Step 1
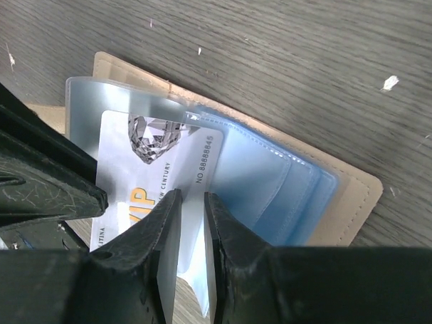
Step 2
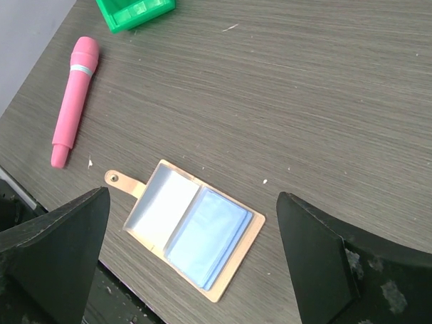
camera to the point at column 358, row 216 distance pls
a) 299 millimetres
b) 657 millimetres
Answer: a
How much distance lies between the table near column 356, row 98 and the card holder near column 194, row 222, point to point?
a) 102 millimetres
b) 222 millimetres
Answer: b
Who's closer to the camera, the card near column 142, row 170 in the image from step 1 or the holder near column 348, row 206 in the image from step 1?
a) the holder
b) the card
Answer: a
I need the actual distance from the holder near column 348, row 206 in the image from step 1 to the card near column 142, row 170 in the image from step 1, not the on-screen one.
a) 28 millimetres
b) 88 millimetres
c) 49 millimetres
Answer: b
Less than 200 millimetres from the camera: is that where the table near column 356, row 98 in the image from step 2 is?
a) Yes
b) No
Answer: b
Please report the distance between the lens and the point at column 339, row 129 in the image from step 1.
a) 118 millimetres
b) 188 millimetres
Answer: a
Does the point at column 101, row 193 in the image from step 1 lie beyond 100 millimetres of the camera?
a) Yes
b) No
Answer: a
